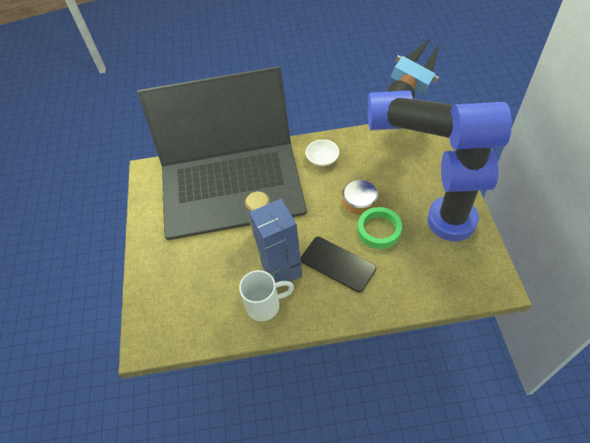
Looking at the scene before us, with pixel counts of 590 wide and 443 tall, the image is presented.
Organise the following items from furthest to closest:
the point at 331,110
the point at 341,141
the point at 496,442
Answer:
the point at 331,110
the point at 496,442
the point at 341,141

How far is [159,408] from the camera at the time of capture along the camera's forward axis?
5.739 feet

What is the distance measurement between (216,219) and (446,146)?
620 millimetres

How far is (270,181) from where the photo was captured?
50.15 inches

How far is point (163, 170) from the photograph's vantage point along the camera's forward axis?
132.0cm

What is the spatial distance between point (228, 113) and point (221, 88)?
66mm

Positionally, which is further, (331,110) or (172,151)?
(331,110)

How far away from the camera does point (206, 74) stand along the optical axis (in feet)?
8.957

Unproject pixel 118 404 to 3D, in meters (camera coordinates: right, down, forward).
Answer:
(-0.613, 0.634, 1.768)

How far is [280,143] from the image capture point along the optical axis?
1337mm

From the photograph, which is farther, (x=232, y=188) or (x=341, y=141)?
(x=341, y=141)

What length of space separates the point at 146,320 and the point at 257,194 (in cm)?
36.1

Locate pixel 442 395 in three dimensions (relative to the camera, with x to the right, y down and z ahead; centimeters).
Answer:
(49.7, 58.5, 171.2)

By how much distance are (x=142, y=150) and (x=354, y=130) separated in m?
1.402

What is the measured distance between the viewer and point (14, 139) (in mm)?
2544

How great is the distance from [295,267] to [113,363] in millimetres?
1095

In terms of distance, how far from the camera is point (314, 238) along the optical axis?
1176mm

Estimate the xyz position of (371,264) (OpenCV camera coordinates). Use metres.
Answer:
(0.171, 0.095, 1.127)

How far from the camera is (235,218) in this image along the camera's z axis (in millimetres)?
1218

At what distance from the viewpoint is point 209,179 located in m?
1.291

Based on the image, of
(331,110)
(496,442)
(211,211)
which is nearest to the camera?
(211,211)

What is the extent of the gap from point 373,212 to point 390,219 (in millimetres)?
46

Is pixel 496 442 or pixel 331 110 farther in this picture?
pixel 331 110
